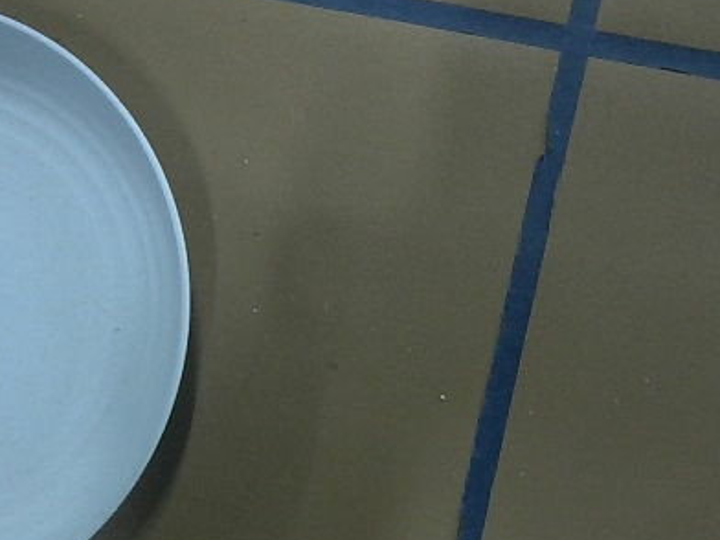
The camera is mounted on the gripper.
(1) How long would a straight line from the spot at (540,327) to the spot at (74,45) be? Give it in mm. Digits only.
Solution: 213
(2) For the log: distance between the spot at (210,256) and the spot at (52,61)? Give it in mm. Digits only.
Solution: 93
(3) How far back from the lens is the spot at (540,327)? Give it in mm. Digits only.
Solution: 316
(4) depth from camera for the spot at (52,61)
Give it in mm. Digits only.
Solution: 314
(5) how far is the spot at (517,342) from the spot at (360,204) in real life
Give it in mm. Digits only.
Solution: 78
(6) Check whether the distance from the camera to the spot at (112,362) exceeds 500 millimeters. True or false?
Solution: false
